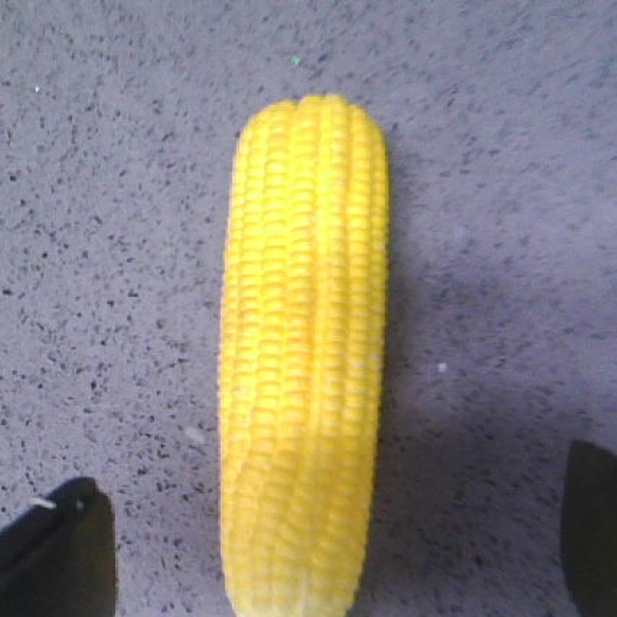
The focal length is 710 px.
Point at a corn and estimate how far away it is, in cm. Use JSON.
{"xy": [303, 291], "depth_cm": 20.0}
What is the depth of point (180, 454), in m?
0.228
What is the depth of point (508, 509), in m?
0.232
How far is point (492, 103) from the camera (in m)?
0.273
